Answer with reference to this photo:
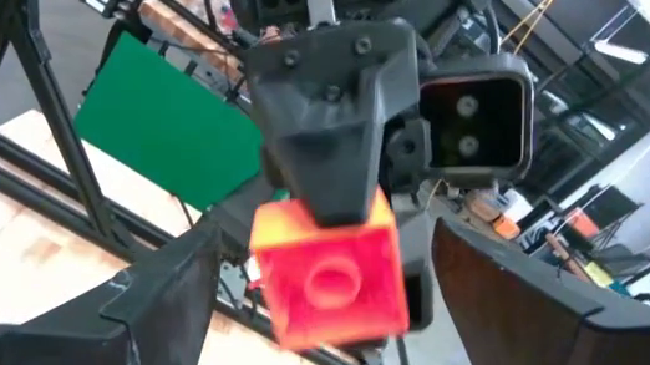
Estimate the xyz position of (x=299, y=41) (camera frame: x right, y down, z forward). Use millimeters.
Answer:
(-8, -45, 128)

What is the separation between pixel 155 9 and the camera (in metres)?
1.40

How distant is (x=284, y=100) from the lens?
127 millimetres

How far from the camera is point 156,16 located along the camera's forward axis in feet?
4.63

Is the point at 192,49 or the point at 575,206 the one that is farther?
the point at 575,206

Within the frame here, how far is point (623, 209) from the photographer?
12.308ft

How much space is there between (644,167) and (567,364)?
529.3cm

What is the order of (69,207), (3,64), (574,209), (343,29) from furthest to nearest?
(574,209)
(3,64)
(69,207)
(343,29)

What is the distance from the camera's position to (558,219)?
12.599 ft

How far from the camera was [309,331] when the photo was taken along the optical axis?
0.10 metres

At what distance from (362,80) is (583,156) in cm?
536.0

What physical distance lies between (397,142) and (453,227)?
0.256 feet

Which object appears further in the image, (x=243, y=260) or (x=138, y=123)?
(x=138, y=123)

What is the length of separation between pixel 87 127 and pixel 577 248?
395.0cm

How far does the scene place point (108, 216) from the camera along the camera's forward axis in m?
0.54

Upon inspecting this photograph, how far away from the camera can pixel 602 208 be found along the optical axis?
3812 millimetres

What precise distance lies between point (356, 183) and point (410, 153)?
0.283 ft

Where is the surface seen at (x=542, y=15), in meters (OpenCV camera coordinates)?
(2.234, -1.725, 4.260)

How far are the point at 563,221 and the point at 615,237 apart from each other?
0.63 m

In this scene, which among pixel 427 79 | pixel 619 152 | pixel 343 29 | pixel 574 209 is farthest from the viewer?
pixel 619 152

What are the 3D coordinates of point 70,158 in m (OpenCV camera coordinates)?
(-0.316, -0.029, 0.478)

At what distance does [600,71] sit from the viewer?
450.5cm

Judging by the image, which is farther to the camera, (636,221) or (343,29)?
(636,221)
